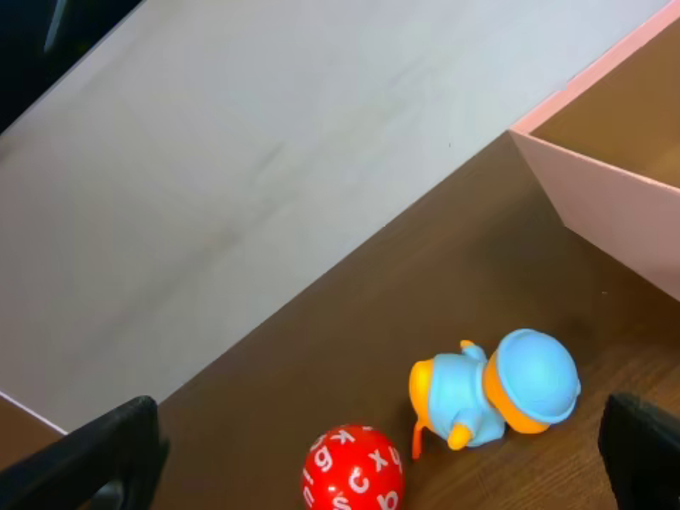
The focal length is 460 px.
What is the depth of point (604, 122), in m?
0.354
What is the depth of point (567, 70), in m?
0.595
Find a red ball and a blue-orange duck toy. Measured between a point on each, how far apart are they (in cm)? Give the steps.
Red ball: at (352, 480), depth: about 26.1 cm
Blue-orange duck toy: at (475, 391), depth: about 27.7 cm
Offset across the image: about 8.7 cm
Depth offset = 27.7 - 26.1 = 1.6 cm
Distance = sqrt(offset across the image^2 + depth offset^2) = sqrt(8.7^2 + 1.6^2) = 8.8 cm
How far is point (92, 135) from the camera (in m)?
0.537
